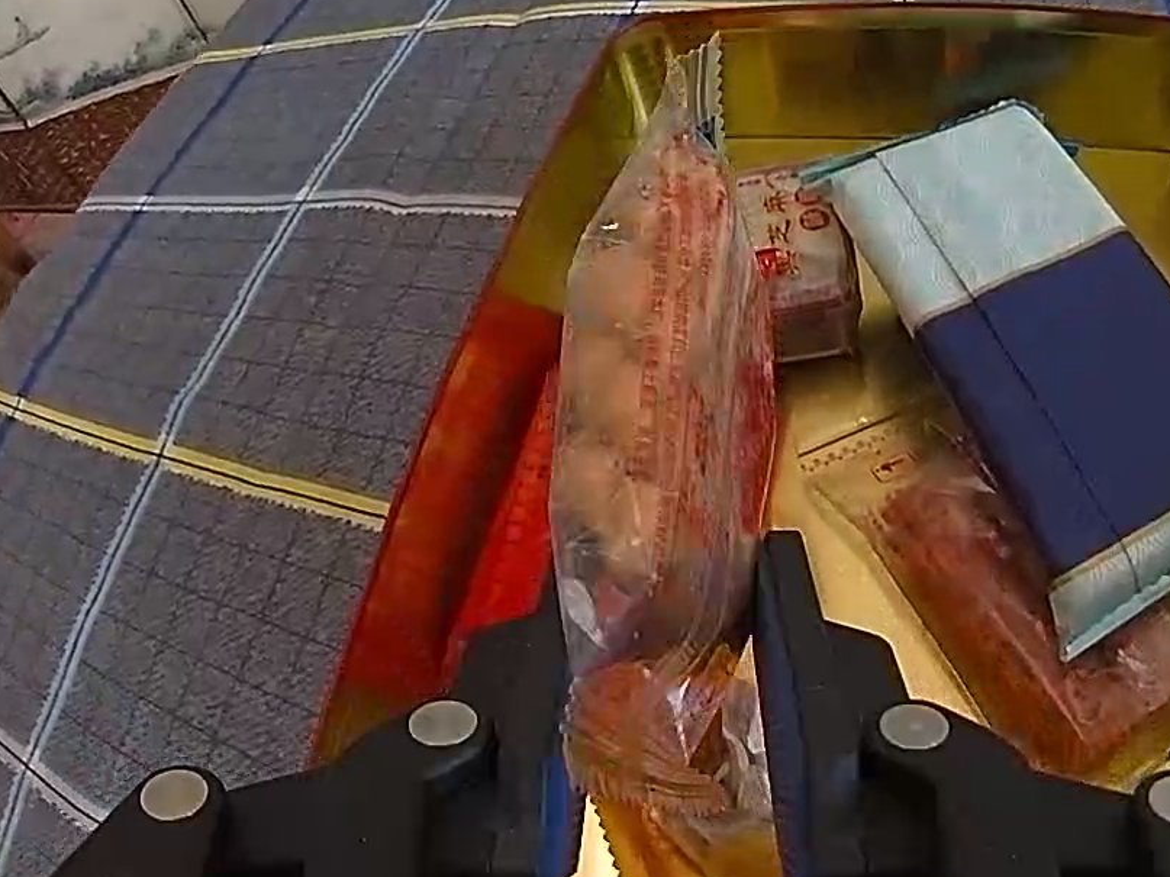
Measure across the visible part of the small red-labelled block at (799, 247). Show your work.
True size ≈ 5.1 cm
Endpoints: (780, 168), (828, 359)
Size in the image = √((828 − 780)² + (359 − 168)²) = 197 px
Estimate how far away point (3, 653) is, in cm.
21.0
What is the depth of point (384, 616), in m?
0.150
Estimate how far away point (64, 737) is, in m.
0.189
